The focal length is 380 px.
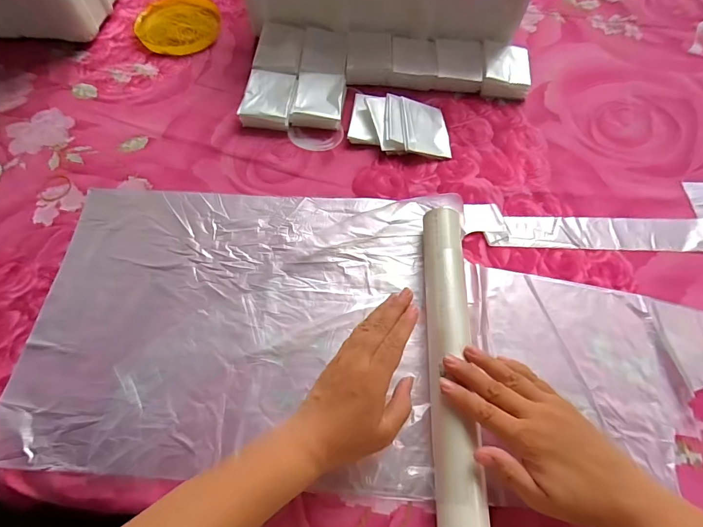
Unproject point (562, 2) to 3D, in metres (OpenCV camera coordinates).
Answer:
(0.340, -0.423, 0.640)

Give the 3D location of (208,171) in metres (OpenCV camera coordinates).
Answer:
(-0.181, -0.117, 0.474)

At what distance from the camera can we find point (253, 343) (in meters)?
0.38

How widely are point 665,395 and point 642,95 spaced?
0.41 metres

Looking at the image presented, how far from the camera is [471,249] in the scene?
441mm

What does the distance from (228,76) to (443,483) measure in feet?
1.88

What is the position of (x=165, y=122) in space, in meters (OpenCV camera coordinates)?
(-0.252, -0.191, 0.502)

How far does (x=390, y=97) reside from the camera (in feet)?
1.67

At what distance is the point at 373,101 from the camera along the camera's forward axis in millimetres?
502

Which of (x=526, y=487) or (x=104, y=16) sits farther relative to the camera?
(x=104, y=16)

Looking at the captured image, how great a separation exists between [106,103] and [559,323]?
633mm

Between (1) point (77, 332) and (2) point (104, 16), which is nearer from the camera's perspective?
(1) point (77, 332)

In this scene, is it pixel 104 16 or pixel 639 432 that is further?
pixel 104 16

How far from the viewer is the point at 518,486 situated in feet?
0.94

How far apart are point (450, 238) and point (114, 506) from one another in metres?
0.40

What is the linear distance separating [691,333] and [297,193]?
0.43m

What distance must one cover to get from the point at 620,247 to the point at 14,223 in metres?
0.69

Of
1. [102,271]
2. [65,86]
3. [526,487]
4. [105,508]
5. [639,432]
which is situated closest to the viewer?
[526,487]

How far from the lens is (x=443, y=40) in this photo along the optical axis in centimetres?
56.3

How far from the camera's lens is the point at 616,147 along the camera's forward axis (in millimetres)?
510

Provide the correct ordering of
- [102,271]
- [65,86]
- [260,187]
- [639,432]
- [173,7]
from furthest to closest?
[173,7] → [65,86] → [260,187] → [102,271] → [639,432]

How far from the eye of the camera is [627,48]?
0.59m

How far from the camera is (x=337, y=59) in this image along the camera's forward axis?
1.760 feet
